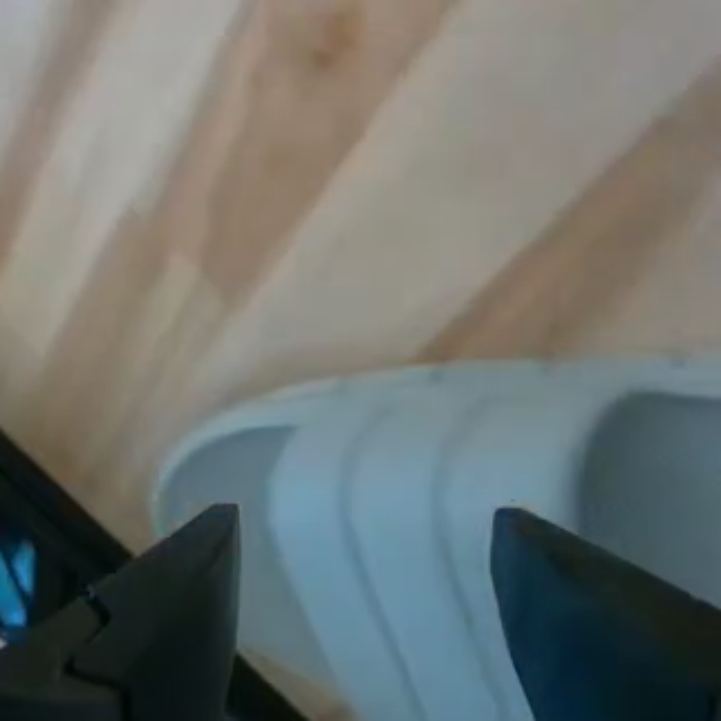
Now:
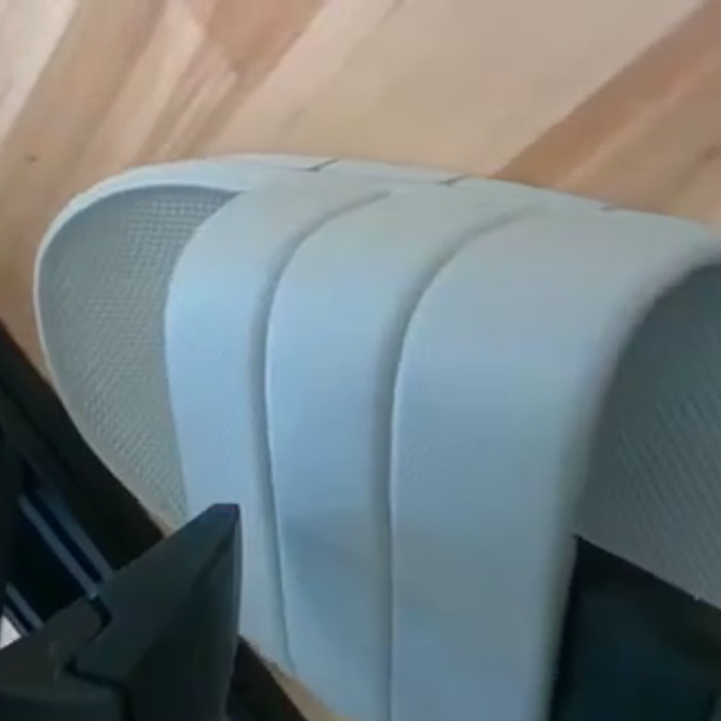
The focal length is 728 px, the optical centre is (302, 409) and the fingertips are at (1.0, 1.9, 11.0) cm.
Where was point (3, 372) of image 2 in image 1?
[74, 533]
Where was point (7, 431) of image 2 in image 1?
[76, 576]
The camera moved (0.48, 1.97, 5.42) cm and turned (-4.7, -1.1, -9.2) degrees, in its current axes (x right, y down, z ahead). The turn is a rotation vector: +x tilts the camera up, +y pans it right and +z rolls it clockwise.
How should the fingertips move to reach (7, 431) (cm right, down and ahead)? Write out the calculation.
Same point in image 1: (76, 576)
Lens distortion: small
Corrected for the turn = (76, 576) rotated by (4.7, 1.1, 9.2) degrees = (75, 477)
Shift in x = 75 - 7 = 68 px
Pixels from centre = 75 - 302 = -227 px
Depth = (focal length · move right - pixels from centre · move ahead) / shift = (728 · 0.48 - (-227) · 5.42) / 68 = (349.44 - (-1230.34)) / 68 = 1579.78 / 68 = 23.2 cm
Right of the camera = (x - centre x) · depth / focal length = (7 - 302) · 23.2 / 728 = -9.4 cm
Down from the camera = (y - centre y) · depth / focal length = (431 - 409) · 23.2 / 728 = 0.7 cm
From the fingertips = (right, down, depth) - fingertips = (-9.4, 0.7, 23.2) - (1.0, 1.9, 11.0) = (-10.4, -1.2, 12.2) cm
Is that point where the fingertips would close? no
